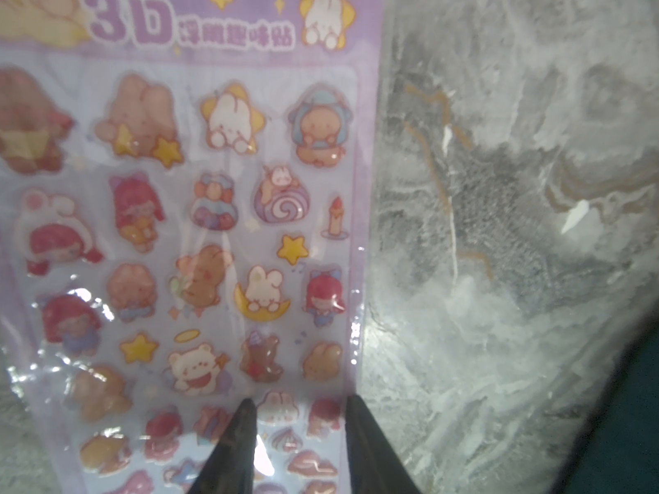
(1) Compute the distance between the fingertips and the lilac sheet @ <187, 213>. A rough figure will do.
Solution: about 71 millimetres
